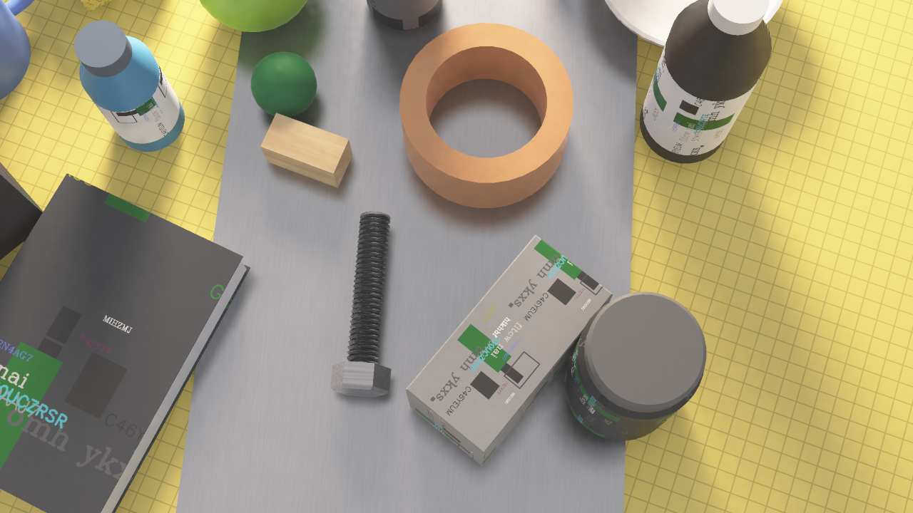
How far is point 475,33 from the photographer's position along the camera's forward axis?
733mm

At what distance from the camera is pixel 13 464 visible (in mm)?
679

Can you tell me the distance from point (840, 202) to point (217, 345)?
0.412 m

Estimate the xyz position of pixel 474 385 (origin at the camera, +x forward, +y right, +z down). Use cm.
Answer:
(65.2, 1.0, 7.3)

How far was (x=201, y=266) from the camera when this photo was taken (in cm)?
71.2

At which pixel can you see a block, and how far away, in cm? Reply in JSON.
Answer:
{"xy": [307, 149], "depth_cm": 73.3}

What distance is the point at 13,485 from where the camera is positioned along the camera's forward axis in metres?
0.675

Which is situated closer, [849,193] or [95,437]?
[95,437]

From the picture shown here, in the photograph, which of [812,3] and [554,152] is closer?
[554,152]

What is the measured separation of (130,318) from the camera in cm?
70.4

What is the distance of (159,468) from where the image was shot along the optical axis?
70.5 cm

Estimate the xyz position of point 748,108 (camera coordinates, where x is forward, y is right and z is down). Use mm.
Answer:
(770, 195, -99)

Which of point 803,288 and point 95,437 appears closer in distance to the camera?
point 95,437

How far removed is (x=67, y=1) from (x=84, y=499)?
345 millimetres

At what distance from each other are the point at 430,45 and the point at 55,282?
0.906ft

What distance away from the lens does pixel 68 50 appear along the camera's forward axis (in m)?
0.786

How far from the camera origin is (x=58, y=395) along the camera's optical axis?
0.690m

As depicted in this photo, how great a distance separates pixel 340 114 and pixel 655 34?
21.7cm
